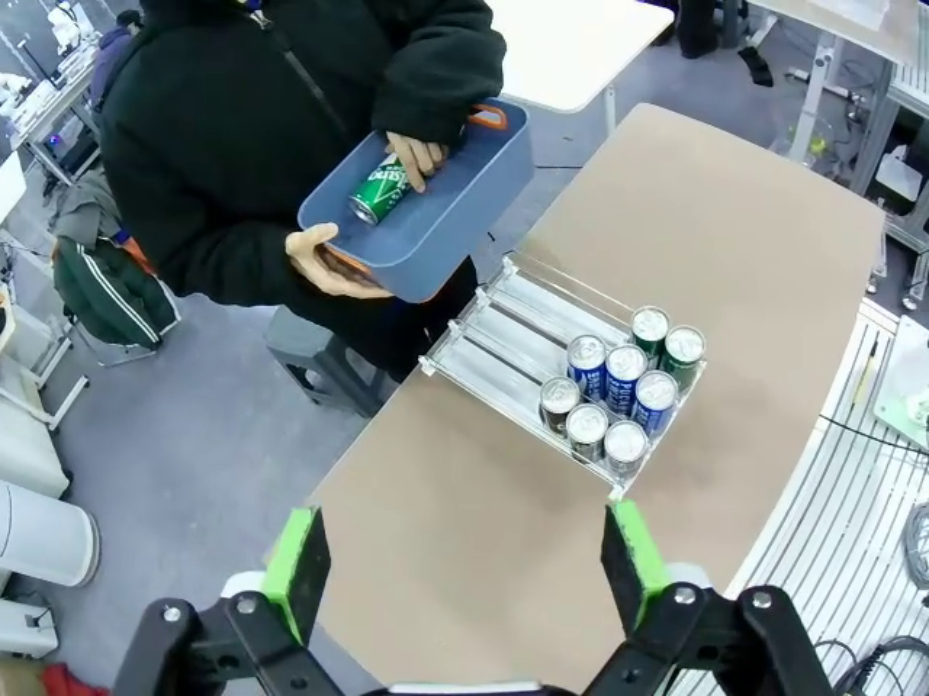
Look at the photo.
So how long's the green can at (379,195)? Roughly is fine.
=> Roughly 88 mm at its longest.
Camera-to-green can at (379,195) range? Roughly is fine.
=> Maybe 642 mm.
